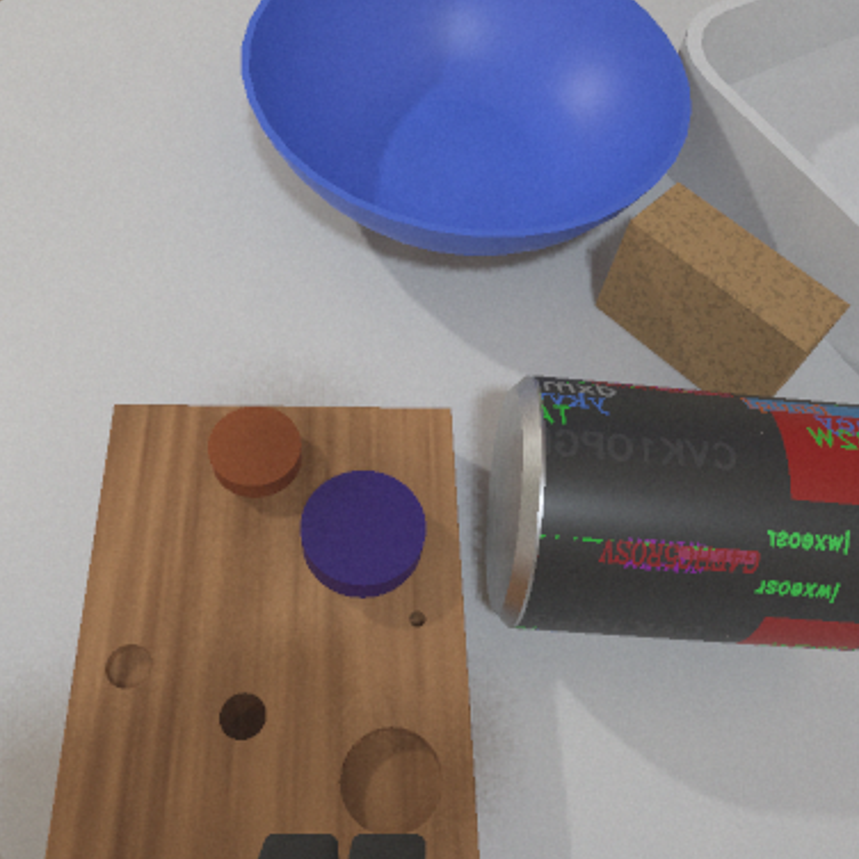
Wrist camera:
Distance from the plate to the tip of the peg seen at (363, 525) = 1 centimeter
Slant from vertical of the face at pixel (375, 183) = 83°
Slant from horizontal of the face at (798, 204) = 90°
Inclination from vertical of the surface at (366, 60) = 49°
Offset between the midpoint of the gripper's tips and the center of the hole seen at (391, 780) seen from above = 3 centimeters
